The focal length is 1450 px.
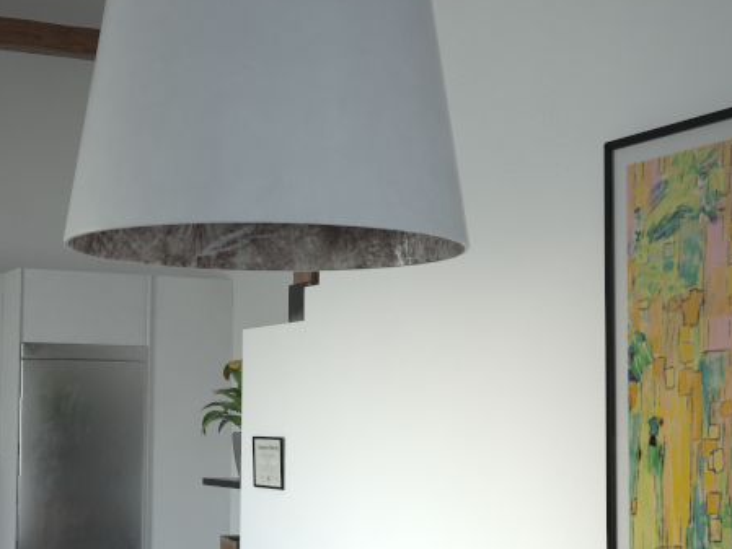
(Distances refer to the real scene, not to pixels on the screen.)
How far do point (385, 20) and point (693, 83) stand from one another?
109 centimetres

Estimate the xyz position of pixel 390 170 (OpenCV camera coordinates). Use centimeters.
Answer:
(4, -16, 225)

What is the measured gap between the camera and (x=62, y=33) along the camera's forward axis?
23.5ft

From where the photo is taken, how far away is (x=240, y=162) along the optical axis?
218 centimetres

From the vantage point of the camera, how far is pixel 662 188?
320 cm

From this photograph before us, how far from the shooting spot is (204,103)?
2.21 m

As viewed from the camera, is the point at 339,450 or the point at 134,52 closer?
the point at 134,52

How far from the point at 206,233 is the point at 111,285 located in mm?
4144

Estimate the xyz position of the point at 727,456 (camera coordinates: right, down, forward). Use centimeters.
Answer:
(73, 37, 297)

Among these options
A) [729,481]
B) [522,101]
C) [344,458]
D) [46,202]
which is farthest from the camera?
[46,202]

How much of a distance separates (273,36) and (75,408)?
472cm

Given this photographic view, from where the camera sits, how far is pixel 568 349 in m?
3.53

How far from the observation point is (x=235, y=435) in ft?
18.4

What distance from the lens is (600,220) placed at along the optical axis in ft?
11.3

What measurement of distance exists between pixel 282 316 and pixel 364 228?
12.6ft

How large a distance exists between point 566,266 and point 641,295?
34 centimetres

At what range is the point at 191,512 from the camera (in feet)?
22.8

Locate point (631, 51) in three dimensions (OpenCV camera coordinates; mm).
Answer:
(605, -509, 3380)

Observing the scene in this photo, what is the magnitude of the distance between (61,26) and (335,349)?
3.24 metres

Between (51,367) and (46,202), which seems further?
(46,202)

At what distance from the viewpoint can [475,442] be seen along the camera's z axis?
3.87 meters

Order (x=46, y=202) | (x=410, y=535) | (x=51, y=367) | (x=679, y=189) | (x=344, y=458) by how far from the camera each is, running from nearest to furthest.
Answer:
1. (x=679, y=189)
2. (x=410, y=535)
3. (x=344, y=458)
4. (x=51, y=367)
5. (x=46, y=202)

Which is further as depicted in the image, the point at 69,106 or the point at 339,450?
the point at 69,106
